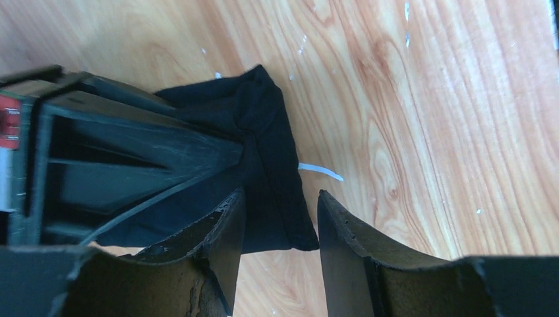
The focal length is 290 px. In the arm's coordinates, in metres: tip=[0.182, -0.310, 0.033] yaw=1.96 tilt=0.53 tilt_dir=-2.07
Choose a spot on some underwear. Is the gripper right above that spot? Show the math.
Underwear: at (264, 125)
Where the gripper would land: (288, 184)
Error right in the picture ~ -0.013 m
Error up in the picture ~ 0.034 m
Picture right, in the arm's axes = (cos(yaw), sin(yaw)) = (cos(1.96), sin(1.96)) = (-0.379, 0.925)
Picture up, in the arm's axes = (-sin(yaw), cos(yaw)) = (-0.925, -0.379)
Move = error right * picture right + error up * picture up = -0.013 * (-0.379, 0.925) + 0.034 * (-0.925, -0.379) = (-0.027, -0.025) m
Target = tip + move = (0.182, -0.310) + (-0.027, -0.025) = (0.155, -0.335) m
Distance to move = sqrt((-0.027)**2 + (-0.025)**2) = 0.037 m
Lined up (within 0.02 m)? 0.037 >= 0.02, so no
